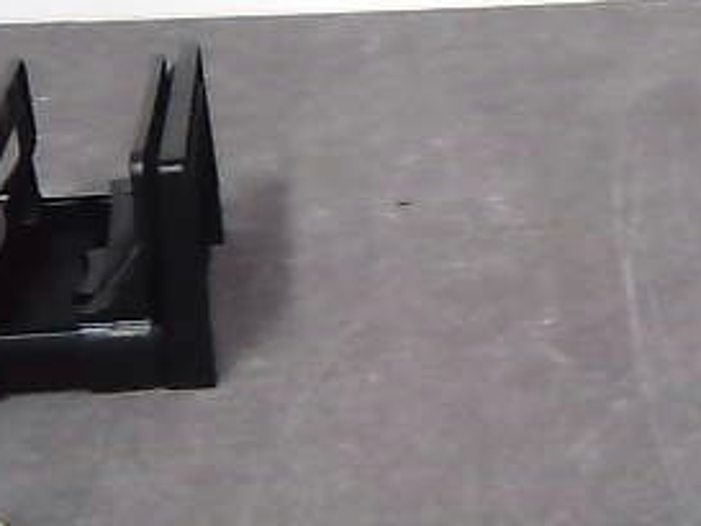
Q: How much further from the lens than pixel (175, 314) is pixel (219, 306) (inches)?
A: Around 2.3 inches
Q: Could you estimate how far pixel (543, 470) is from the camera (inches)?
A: Around 13.3 inches
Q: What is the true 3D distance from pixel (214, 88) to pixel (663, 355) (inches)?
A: Around 13.1 inches
